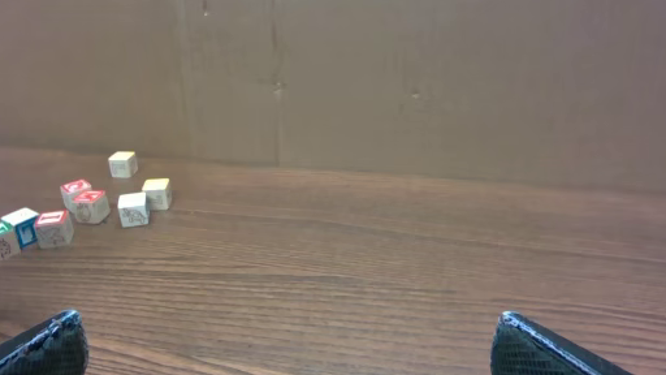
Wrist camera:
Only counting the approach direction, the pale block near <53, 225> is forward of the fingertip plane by 13 inches.
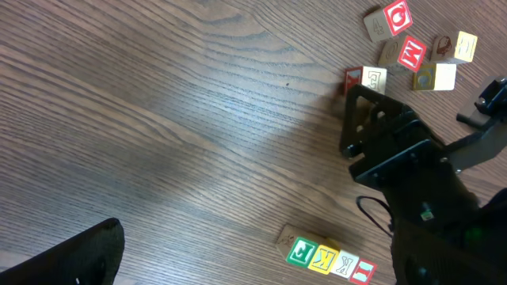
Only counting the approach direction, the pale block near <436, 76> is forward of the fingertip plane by 9 inches.
